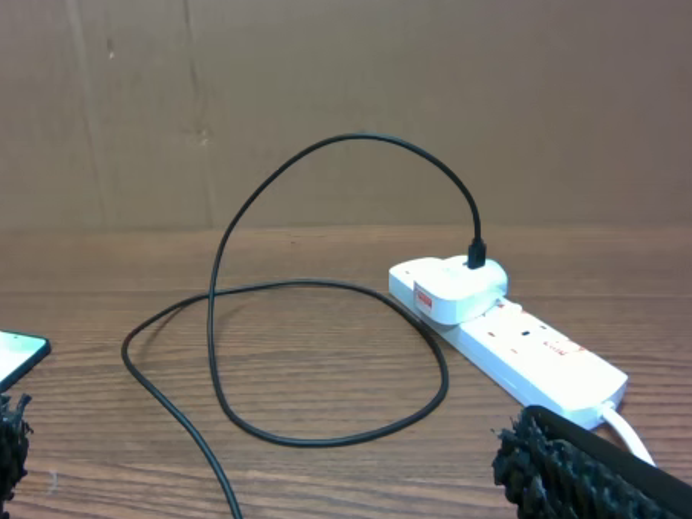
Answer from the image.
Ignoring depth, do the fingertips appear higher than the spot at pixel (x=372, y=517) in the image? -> Yes.
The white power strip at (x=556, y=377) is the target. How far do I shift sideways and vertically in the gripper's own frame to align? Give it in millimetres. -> In the gripper's own frame, pointing the fingers straight at the white power strip at (x=556, y=377) calls for a shift of 183 mm to the right and 140 mm down.
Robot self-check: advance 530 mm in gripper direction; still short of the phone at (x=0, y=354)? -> no
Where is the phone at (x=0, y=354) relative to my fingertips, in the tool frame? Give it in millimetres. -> The hand-frame displacement from the fingertips to the phone at (x=0, y=354) is 234 mm to the left, 185 mm down and 270 mm forward.
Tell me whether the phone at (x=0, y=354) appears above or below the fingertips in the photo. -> In the photo, the phone at (x=0, y=354) is above the fingertips.
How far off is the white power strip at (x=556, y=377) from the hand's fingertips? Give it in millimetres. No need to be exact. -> The fingertips are 297 mm from the white power strip at (x=556, y=377).
